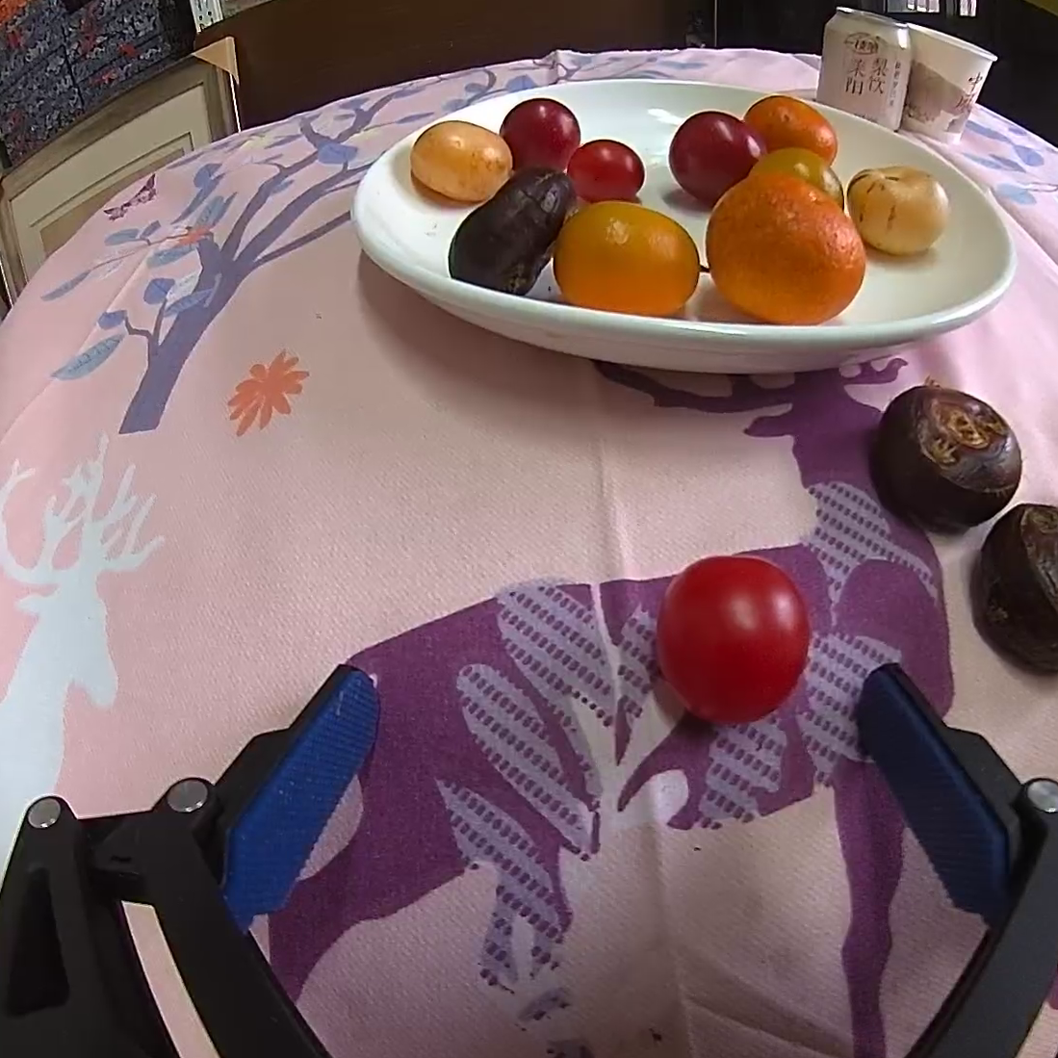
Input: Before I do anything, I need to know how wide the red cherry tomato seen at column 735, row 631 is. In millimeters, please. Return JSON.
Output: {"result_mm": 27}
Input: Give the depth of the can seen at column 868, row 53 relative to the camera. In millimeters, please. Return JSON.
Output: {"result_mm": 281}
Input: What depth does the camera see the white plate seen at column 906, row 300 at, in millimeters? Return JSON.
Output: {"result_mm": 177}
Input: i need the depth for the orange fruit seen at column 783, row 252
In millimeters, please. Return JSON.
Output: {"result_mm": 139}
